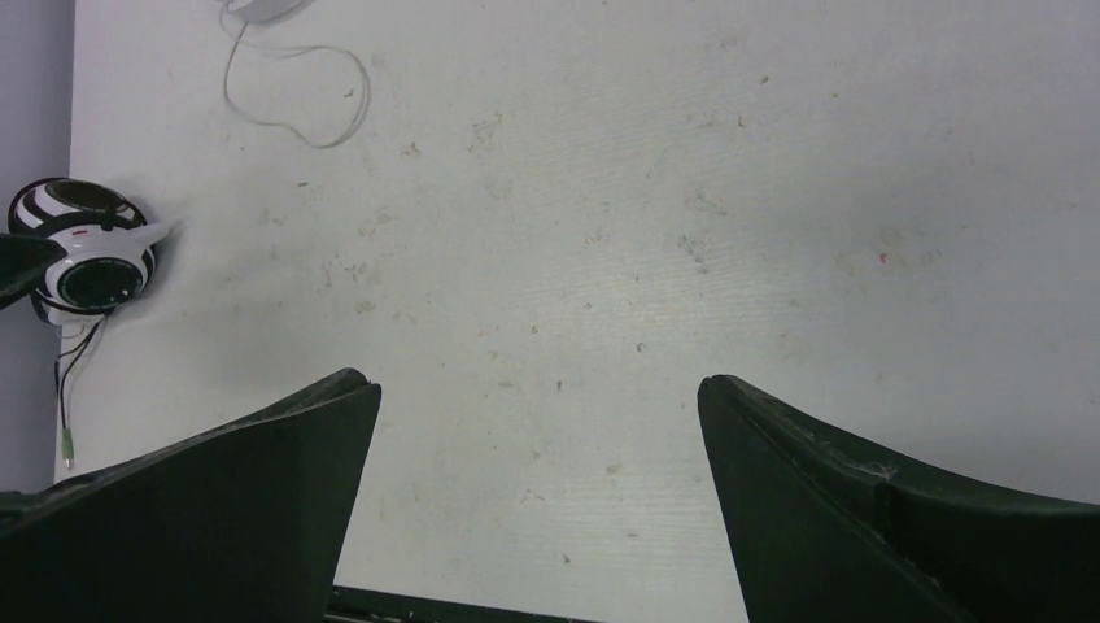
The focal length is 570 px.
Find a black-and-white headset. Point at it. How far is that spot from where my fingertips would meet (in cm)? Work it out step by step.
Where the fingertips would meet: pixel (534, 379), depth ≈ 14.9 cm
Black-and-white headset: pixel (66, 210), depth ≈ 52.7 cm
Forward = object depth - fingertip depth = 52.7 - 14.9 = 37.8 cm
Right of the fingertips ≈ -45.1 cm
Down from the fingertips ≈ -11.3 cm
Straight-line distance = sqrt(forward^2 + right^2 + down^2) = sqrt(37.8^2 + (-45.1)^2 + (-11.3)^2) = 59.9 cm
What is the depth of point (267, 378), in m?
0.510
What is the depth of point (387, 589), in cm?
43.5
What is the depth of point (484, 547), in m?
0.403
